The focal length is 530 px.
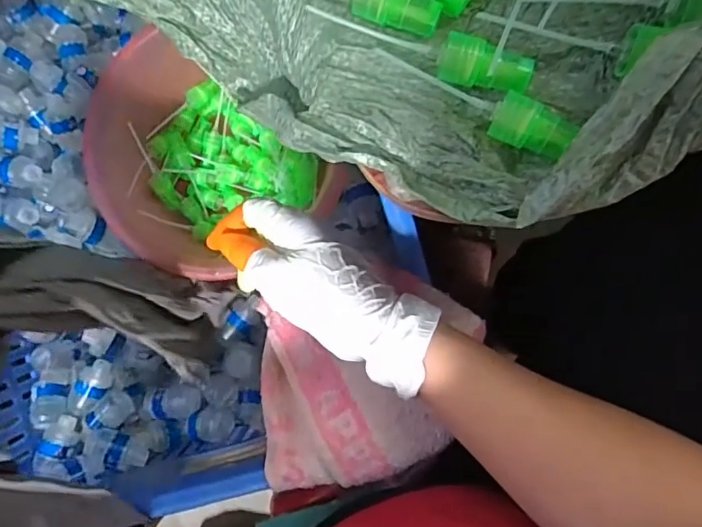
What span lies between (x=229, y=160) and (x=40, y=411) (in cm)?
30.7

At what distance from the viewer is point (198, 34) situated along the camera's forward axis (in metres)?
0.313

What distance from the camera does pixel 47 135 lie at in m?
0.542

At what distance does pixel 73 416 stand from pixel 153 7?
1.300 feet

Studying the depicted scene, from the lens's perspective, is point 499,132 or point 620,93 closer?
point 620,93

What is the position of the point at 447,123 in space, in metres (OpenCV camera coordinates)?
(0.038, -0.055, 0.210)

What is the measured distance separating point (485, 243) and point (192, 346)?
0.382 metres

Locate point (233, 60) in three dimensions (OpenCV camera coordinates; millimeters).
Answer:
(-72, -124, 323)

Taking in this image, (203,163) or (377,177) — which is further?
(203,163)

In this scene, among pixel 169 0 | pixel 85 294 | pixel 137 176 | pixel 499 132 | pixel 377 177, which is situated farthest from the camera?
pixel 137 176

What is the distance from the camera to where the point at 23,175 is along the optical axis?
20.41 inches

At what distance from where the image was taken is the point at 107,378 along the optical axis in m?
0.529

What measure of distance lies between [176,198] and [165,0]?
0.248 metres

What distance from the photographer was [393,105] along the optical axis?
8.57 inches

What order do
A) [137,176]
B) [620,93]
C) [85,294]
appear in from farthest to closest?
[137,176]
[85,294]
[620,93]

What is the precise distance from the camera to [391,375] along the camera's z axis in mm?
308

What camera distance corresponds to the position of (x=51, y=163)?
540 millimetres

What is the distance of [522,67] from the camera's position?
20.6cm

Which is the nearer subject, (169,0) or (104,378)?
(169,0)

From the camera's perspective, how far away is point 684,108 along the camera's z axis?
0.524ft

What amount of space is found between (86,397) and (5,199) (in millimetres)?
214

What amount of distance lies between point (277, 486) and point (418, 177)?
29.1 centimetres

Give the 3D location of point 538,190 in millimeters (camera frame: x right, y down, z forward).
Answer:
(62, -24, 175)
